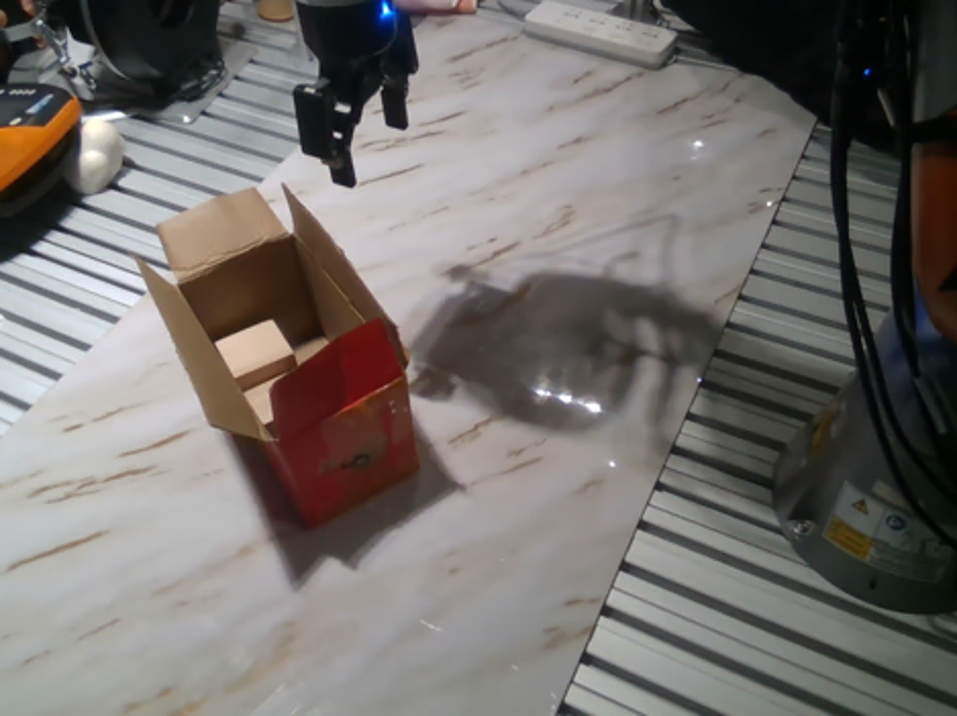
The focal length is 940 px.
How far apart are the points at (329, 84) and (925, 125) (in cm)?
43.8
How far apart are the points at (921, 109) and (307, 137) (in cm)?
45.5
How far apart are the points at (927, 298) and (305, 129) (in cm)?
47.3
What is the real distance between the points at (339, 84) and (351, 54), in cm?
2.8
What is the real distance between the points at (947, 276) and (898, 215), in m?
0.049
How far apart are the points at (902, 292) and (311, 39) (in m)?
0.466
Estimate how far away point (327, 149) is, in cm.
74.8
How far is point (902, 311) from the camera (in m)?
0.560
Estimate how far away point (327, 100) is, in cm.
72.5
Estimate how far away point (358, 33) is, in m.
0.710
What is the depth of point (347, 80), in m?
0.745
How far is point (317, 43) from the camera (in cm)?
72.2
